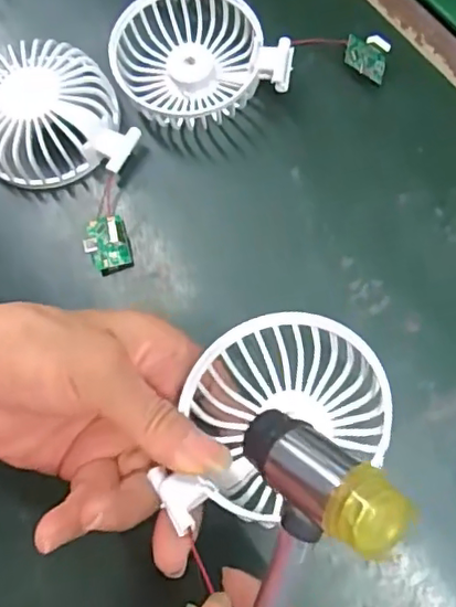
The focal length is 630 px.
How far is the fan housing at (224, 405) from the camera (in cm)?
27.9
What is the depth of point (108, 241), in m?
0.35
